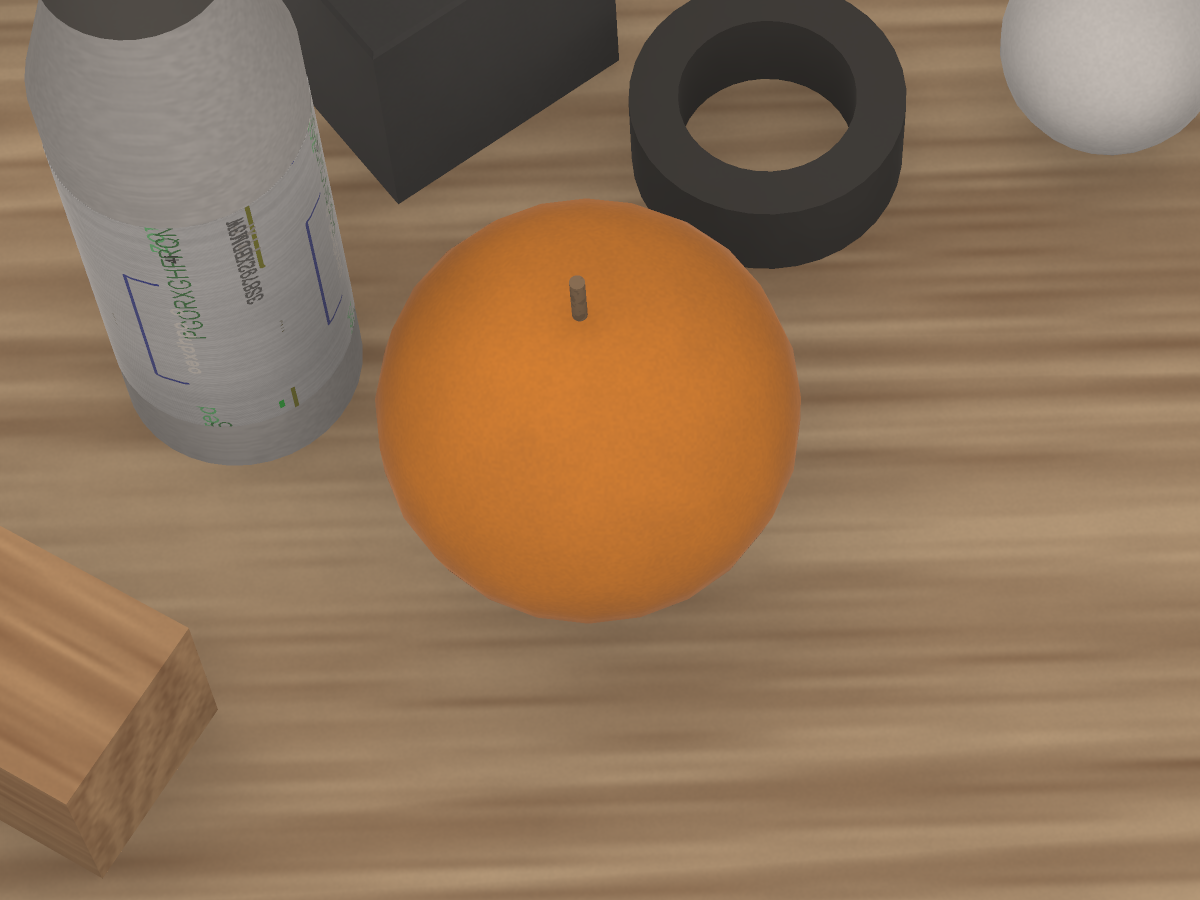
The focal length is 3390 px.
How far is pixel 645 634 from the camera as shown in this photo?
580mm

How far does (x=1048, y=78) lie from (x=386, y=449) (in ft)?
0.450

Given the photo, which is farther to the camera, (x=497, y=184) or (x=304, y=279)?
(x=497, y=184)

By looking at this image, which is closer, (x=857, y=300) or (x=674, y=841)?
(x=674, y=841)

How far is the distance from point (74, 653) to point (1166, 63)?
213 millimetres

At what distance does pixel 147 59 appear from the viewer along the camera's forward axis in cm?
49.7

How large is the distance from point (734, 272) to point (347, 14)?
8.6 cm

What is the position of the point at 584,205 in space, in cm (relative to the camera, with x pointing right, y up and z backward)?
(-0.3, 4.0, -55.4)

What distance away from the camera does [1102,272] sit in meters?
0.609

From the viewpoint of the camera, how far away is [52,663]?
544mm

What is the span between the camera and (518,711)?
1.884ft

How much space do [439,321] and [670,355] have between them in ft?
0.126

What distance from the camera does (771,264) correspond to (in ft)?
2.003

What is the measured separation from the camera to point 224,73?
1.655ft

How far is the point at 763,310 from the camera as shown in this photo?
1.808 feet

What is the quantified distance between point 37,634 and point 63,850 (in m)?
0.040

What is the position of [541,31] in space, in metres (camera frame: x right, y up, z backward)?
(-0.010, 0.075, -0.607)

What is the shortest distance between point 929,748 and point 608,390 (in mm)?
89

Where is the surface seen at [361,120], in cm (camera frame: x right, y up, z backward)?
(-4.3, 5.9, -60.8)

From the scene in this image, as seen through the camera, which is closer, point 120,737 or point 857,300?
point 120,737

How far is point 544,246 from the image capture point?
1.781ft
